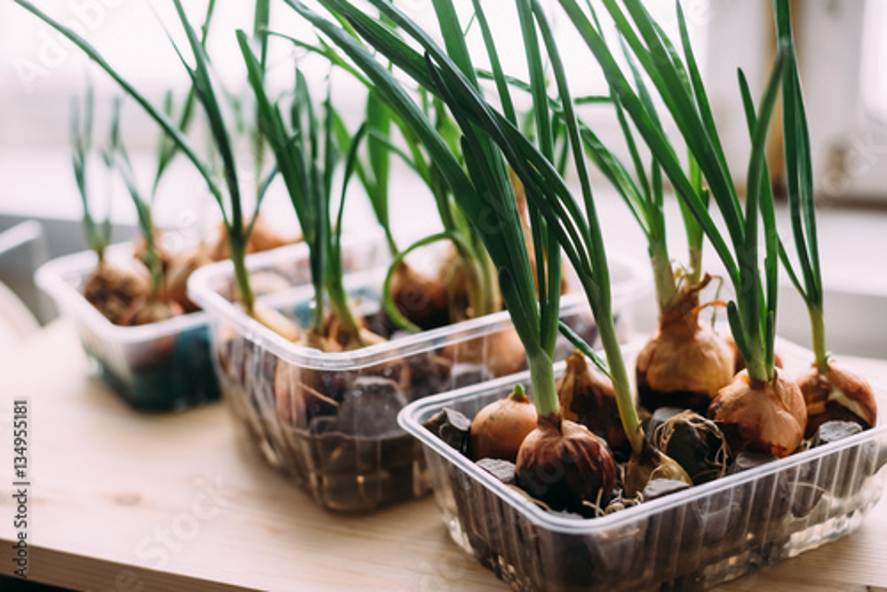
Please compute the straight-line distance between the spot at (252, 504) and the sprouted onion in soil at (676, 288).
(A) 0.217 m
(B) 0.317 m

A

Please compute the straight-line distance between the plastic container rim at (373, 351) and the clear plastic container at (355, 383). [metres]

0.016 m

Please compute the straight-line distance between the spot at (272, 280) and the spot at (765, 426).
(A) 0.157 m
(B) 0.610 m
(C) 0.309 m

C

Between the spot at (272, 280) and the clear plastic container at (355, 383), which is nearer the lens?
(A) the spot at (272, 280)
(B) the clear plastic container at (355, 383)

B

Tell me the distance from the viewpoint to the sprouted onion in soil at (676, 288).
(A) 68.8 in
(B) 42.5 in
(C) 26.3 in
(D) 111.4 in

C

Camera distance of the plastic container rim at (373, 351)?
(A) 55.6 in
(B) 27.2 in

B

